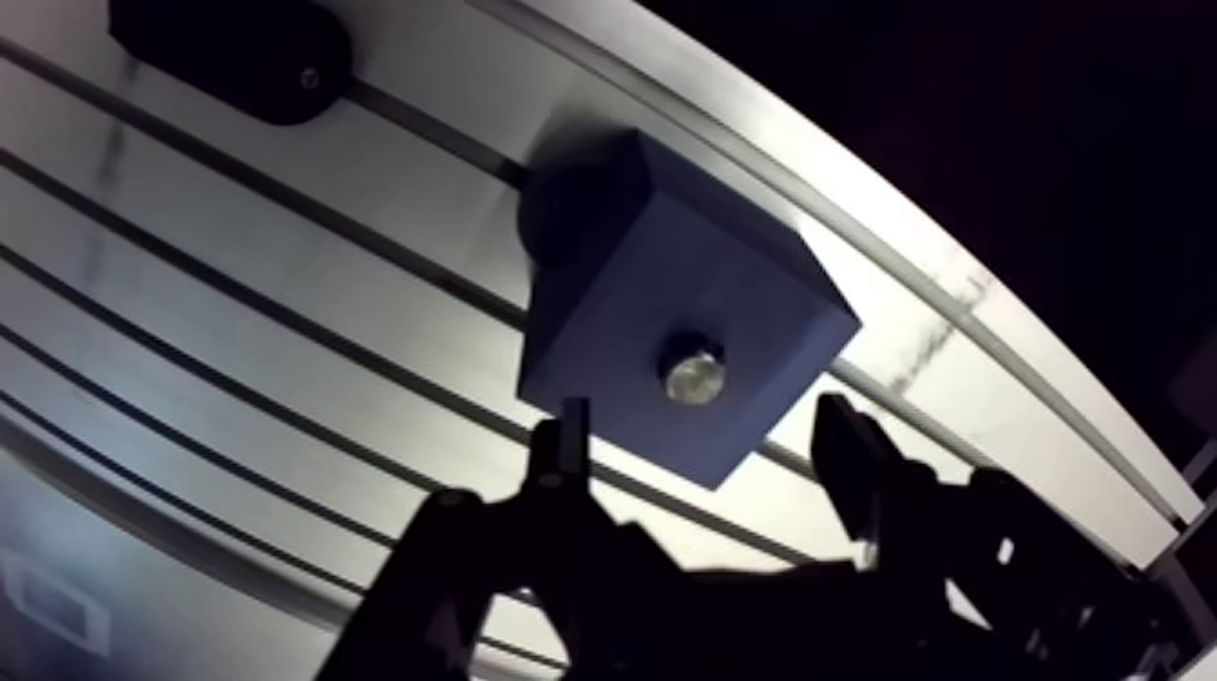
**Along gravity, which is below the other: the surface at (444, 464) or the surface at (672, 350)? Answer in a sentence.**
The one that's lower is the surface at (444, 464).

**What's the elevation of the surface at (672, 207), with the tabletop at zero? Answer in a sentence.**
The surface at (672, 207) is 7.1 centimeters above the tabletop.

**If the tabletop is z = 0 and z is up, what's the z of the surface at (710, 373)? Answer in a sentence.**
Measured up from the tabletop, the surface at (710, 373) is at 7.9 centimeters.

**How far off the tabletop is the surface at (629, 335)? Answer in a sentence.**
The surface at (629, 335) is 7.2 centimeters above the tabletop.

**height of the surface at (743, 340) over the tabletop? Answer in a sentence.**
Relative to the tabletop, the height of the surface at (743, 340) is 7.2 centimeters.

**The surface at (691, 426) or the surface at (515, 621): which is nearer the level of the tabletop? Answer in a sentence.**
The one that's lower is the surface at (515, 621).

